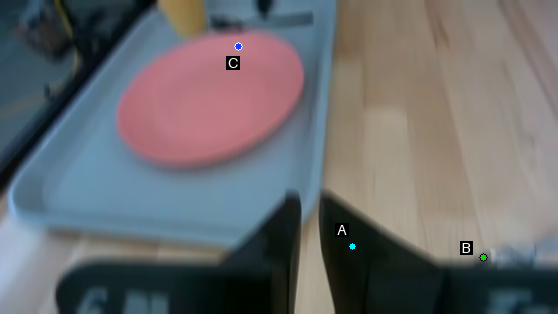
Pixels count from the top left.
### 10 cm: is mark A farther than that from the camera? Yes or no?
no

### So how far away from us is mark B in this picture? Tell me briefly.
That's 22.2 cm.

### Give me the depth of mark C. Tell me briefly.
43.5 cm, roughly.

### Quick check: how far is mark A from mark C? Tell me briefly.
They're about 42.5 cm apart.

